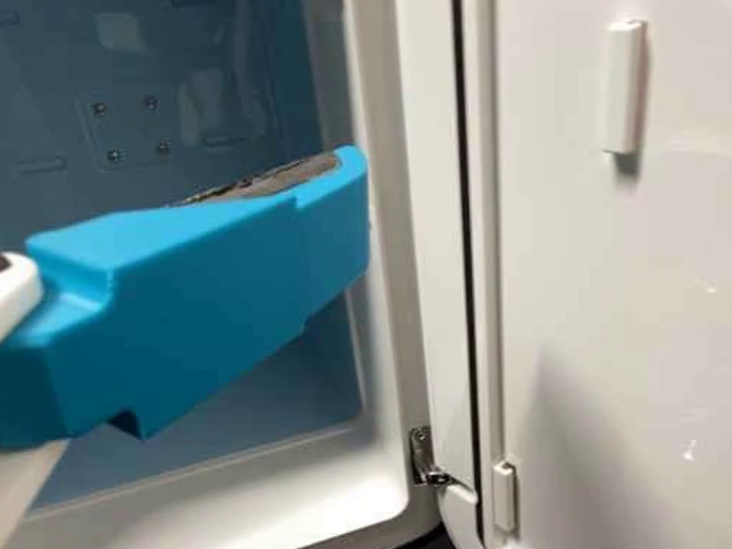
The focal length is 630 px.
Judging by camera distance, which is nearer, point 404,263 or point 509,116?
point 509,116

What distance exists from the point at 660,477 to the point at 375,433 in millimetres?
189

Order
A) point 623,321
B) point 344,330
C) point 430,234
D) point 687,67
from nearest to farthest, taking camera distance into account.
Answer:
1. point 687,67
2. point 623,321
3. point 430,234
4. point 344,330

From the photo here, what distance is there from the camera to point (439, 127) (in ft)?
0.75

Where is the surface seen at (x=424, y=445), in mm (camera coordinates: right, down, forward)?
(29, 83, 306)

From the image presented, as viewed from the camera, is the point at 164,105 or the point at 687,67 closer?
the point at 687,67

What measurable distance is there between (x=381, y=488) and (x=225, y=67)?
0.930 feet

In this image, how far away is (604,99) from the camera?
0.582 feet

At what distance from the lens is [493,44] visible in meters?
0.20

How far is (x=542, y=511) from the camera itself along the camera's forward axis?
0.861ft

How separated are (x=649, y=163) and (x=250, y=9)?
316 millimetres

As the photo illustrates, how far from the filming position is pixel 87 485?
1.218 ft

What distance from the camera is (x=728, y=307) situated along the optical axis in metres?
0.17

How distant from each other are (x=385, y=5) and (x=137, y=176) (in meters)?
0.26

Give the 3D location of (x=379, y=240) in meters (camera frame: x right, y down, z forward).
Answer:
(0.006, -0.014, 0.267)

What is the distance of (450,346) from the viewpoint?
265mm

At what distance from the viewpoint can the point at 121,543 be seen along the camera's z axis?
333mm

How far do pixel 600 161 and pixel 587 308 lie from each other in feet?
0.17

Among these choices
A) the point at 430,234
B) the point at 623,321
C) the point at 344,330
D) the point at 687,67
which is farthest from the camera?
the point at 344,330

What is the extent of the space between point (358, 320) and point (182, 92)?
195 millimetres

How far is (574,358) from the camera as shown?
0.22 meters

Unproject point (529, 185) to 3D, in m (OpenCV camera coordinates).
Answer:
(0.055, -0.030, 0.210)

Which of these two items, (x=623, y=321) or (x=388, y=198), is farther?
(x=388, y=198)
